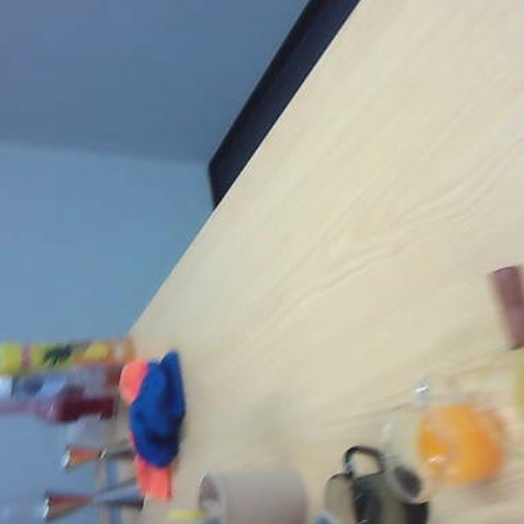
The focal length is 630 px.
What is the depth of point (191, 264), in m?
0.955
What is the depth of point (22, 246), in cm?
235.1
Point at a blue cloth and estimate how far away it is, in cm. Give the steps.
Location: (158, 405)
Opposite edges: (157, 362), (157, 466)
Apparent size = 466 - 362 = 104 px
Real size ≈ 16.1 cm
Depth = focal length × real size / apparent size = 630 × 16.1 / 104 = 97.5 cm
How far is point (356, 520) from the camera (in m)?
0.484
